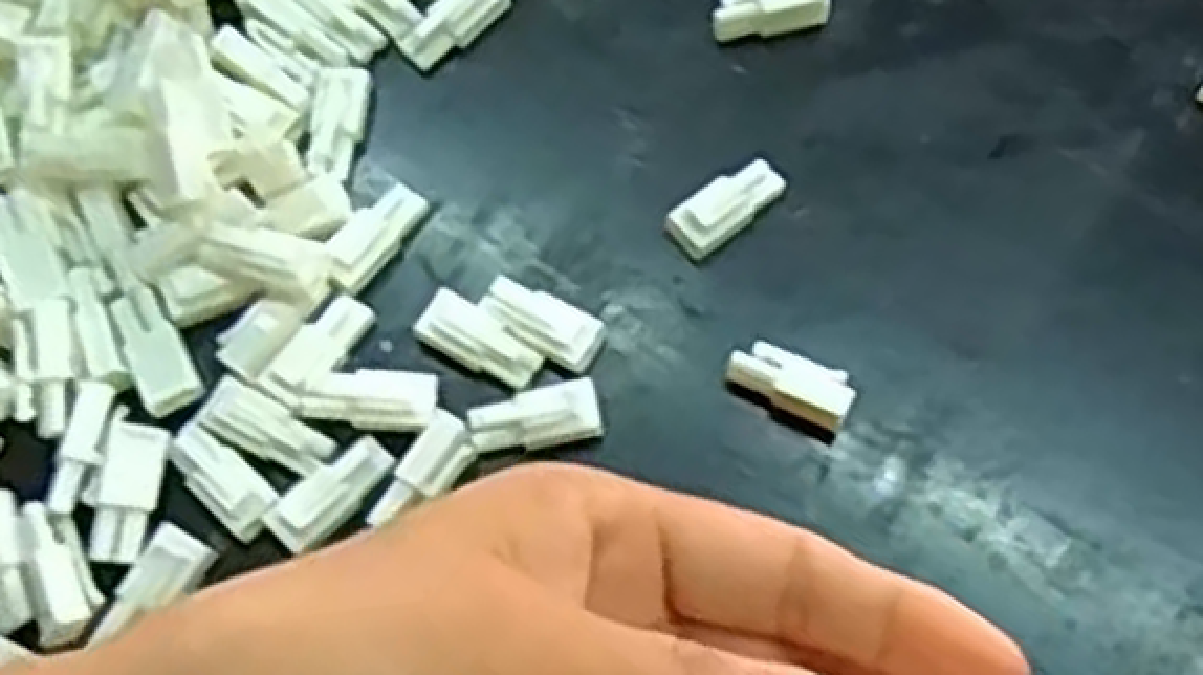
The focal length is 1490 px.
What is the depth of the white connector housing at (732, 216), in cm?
31.2
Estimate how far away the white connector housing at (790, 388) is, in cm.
29.5
